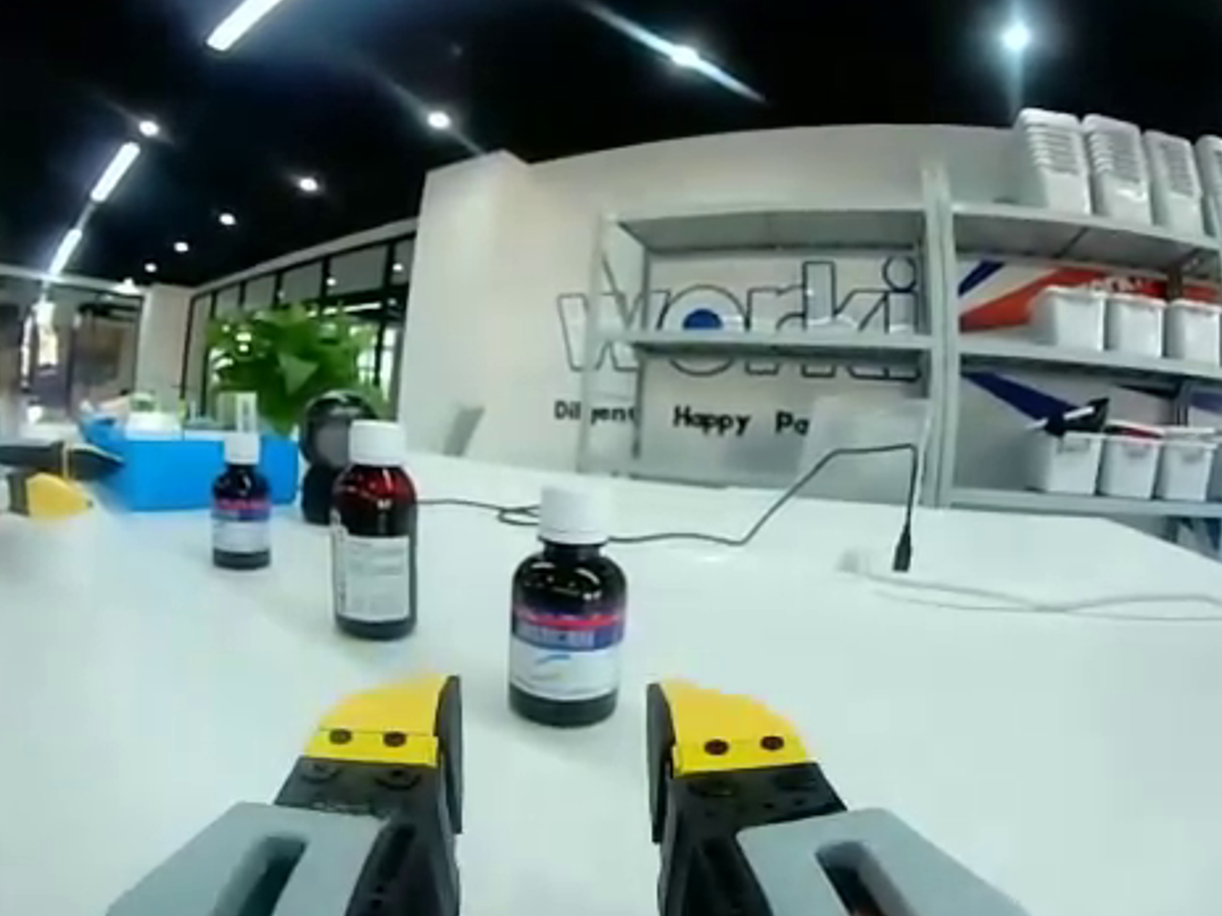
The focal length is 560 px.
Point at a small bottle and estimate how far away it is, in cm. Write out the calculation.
Location: (566, 589)
Edge pixels: (512, 603), (623, 608)
Size in pixels = sqrt((623 - 512)^2 + (608 - 603)^2) = 111 px
Actual size: about 4.3 cm
Distance from the camera = focal length * actual size / size in pixels = 560 * 4.3 / 111 = 21.7 cm
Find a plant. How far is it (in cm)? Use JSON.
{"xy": [283, 357], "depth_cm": 80.5}
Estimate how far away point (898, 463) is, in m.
1.691
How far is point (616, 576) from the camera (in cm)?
21.2
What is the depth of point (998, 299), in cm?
209.2
